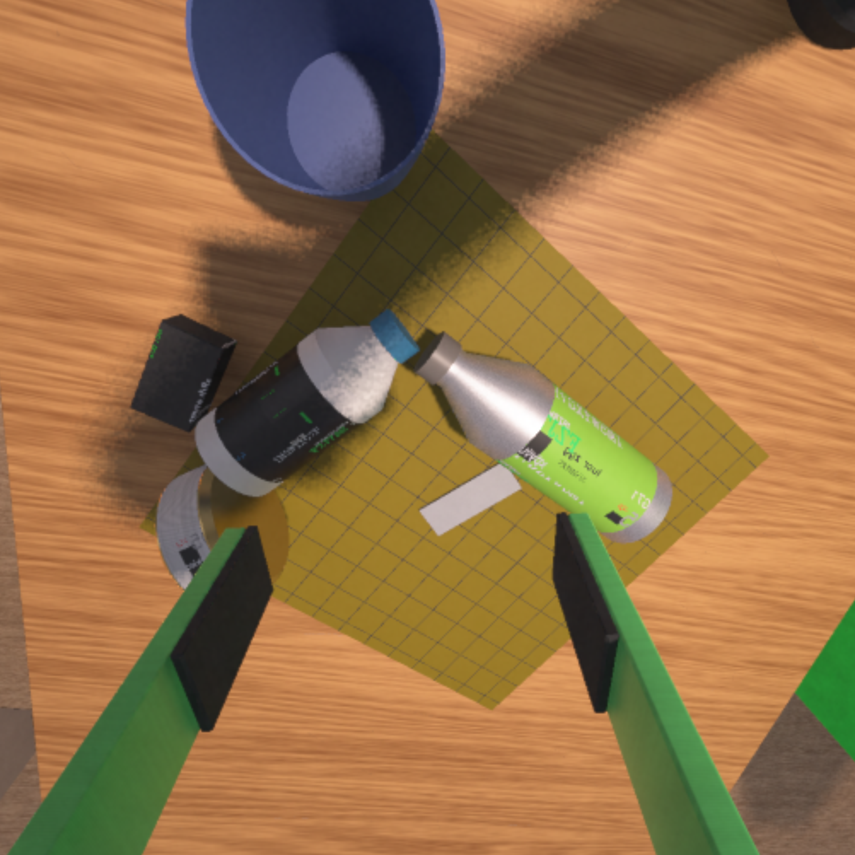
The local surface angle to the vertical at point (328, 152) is 90°.
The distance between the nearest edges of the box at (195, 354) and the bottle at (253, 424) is 0.2 inches.
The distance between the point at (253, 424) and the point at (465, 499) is 6.3 inches.
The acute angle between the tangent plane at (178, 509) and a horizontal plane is 53°.
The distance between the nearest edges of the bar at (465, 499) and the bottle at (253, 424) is 3.6 inches.
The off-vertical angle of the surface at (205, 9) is 2°.
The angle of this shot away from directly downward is 23°.
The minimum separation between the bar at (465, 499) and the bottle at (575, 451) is 0.6 inches.
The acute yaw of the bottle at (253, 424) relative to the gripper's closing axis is 34°.
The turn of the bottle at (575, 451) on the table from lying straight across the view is 37°.
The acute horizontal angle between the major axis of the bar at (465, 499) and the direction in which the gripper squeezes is 29°.
